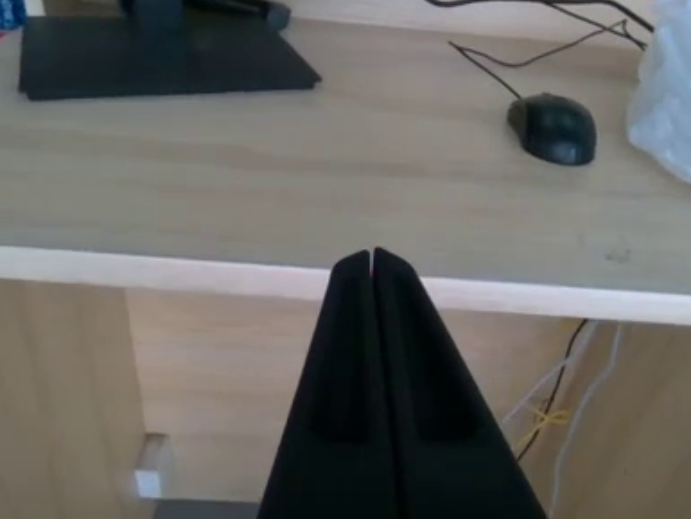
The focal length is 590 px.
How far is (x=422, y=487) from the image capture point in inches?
2.63

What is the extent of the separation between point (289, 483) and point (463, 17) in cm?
63.9

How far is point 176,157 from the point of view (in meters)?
0.33

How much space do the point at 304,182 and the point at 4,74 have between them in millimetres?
250

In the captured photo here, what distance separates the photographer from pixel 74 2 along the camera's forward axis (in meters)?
0.53

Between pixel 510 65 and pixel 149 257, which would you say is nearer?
pixel 149 257

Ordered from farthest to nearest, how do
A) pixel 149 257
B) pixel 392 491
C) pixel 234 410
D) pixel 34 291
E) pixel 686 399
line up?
pixel 234 410, pixel 686 399, pixel 34 291, pixel 149 257, pixel 392 491

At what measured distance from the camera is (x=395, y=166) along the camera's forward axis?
356 mm

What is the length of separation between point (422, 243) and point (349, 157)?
0.09 metres

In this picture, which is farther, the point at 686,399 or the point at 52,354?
the point at 686,399

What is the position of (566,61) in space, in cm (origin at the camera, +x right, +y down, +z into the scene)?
(21.1, -19.0, 57.8)

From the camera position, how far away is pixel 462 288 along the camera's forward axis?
268mm

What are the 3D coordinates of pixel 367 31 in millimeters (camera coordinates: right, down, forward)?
(19, -226, 590)

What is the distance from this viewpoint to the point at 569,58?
1.935ft

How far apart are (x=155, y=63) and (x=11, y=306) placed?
23.2 cm

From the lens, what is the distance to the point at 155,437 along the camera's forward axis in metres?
0.95

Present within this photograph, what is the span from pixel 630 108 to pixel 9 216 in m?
0.40

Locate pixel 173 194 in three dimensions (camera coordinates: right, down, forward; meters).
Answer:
(-0.091, -0.033, 0.300)

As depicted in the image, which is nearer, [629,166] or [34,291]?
[629,166]

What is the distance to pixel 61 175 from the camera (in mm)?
305

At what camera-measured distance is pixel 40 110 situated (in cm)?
36.4

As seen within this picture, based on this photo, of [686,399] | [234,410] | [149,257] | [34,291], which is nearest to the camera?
[149,257]

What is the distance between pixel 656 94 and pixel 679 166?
0.178 ft
